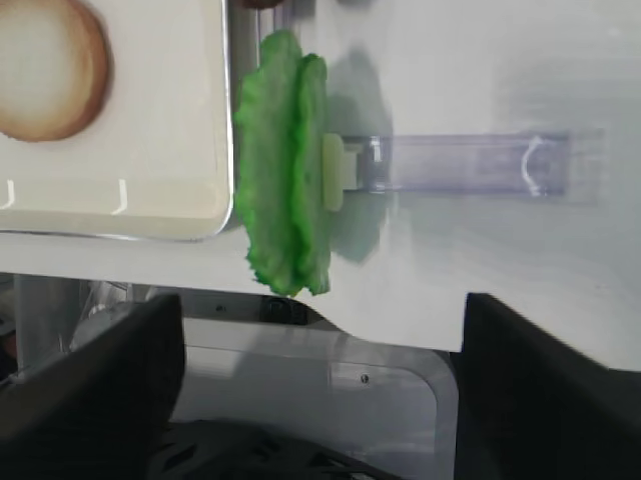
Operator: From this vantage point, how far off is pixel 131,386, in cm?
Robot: 9.2 centimeters
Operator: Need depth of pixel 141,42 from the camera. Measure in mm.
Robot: 305 millimeters
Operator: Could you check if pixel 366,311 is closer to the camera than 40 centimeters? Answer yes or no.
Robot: yes
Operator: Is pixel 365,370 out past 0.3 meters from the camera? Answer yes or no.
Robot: yes
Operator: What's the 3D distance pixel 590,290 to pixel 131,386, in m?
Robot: 0.261 meters
